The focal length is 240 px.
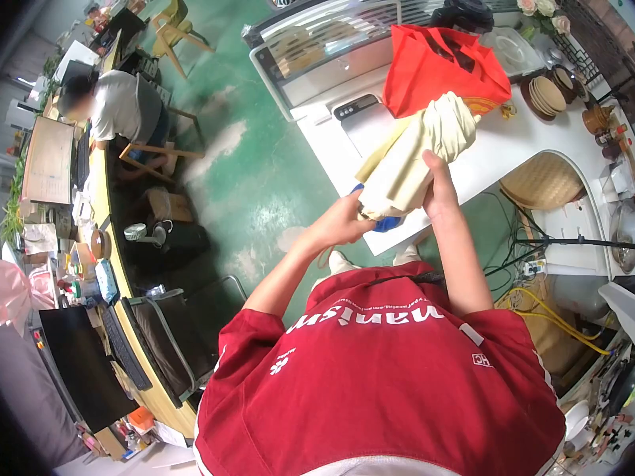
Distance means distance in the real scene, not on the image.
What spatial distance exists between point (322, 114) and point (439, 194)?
17.86 inches

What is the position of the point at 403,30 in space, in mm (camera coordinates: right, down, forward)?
(181, -453, 363)

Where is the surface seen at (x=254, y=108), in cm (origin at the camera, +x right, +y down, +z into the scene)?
(-42.5, -83.8, 140.1)

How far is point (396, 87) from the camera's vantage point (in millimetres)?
497

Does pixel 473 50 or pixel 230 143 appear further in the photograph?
pixel 230 143

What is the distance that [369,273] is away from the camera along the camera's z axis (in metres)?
0.484

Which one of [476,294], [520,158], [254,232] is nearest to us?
[476,294]

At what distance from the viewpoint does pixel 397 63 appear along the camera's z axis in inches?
16.85

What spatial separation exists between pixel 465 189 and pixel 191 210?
153.6cm

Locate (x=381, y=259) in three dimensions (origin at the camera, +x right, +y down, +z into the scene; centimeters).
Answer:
(33.8, 11.9, 126.4)

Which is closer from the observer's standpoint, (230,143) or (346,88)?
(346,88)

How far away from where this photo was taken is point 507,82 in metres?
0.335

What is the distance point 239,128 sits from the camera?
1.413m

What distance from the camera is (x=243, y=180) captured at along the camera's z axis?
1396 millimetres

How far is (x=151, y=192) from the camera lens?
1.215 meters

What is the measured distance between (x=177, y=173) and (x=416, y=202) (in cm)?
162.5

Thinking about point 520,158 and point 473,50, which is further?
point 520,158

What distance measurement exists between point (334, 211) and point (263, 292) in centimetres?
16.3

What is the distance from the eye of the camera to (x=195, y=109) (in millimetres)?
1493

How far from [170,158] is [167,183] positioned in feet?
0.599

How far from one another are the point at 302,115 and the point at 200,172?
1.119 metres

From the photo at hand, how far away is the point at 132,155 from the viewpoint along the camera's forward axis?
1062 mm

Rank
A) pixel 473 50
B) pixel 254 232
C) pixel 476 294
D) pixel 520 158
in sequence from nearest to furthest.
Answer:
pixel 476 294
pixel 473 50
pixel 520 158
pixel 254 232
